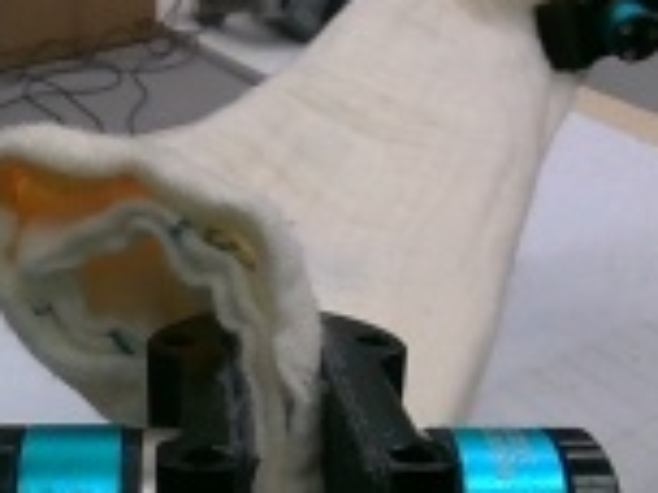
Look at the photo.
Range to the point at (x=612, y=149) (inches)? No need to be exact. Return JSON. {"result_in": 26}
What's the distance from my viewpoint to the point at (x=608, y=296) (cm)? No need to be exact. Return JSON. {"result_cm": 50}
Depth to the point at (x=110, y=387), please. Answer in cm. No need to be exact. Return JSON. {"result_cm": 13}
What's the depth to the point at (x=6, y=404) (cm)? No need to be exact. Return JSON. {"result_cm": 37}
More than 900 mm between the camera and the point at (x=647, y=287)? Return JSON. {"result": false}
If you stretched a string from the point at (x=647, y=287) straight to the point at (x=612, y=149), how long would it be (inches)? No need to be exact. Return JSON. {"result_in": 7}
